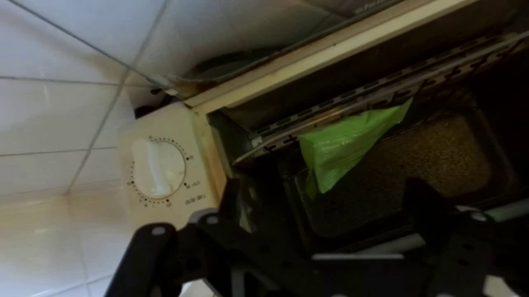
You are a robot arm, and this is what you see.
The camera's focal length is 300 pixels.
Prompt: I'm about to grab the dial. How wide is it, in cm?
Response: Roughly 3.3 centimetres.

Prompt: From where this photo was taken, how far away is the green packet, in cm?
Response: About 21.7 centimetres from the camera.

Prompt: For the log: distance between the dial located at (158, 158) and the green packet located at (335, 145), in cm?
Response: 12.2 centimetres

